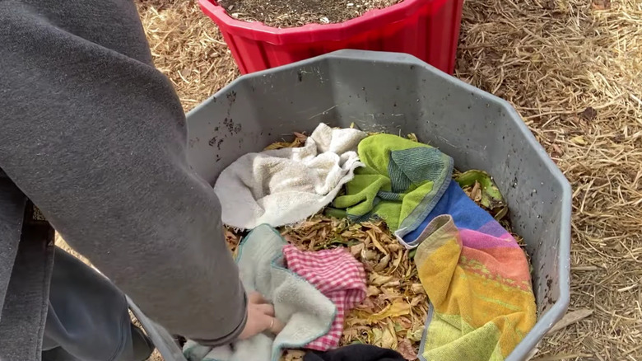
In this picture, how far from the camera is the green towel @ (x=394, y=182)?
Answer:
Around 5.2 ft.
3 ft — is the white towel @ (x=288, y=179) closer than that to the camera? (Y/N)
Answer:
N
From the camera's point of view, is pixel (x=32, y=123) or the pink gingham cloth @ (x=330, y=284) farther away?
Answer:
That's the pink gingham cloth @ (x=330, y=284).
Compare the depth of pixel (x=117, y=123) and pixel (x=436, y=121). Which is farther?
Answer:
Pixel (x=436, y=121).
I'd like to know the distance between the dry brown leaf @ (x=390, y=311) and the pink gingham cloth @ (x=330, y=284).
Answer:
Roughly 0.4 ft in a straight line.
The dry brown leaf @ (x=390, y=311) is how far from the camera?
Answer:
It's 4.8 ft away.
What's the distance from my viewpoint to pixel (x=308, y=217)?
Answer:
5.2 ft from the camera.
